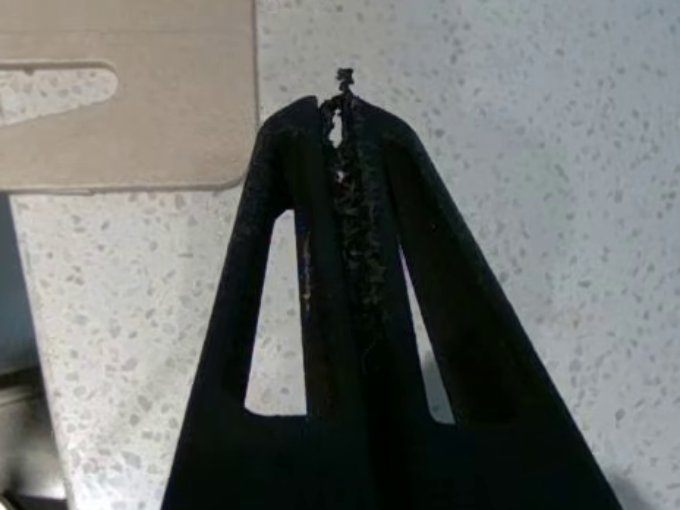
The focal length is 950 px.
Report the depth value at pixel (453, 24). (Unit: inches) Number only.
15
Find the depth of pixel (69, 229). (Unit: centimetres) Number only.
32
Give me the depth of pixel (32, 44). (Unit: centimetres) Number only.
35
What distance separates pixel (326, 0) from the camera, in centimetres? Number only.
37
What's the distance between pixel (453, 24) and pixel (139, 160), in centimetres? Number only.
14
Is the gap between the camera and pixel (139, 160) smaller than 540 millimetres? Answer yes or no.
Yes.
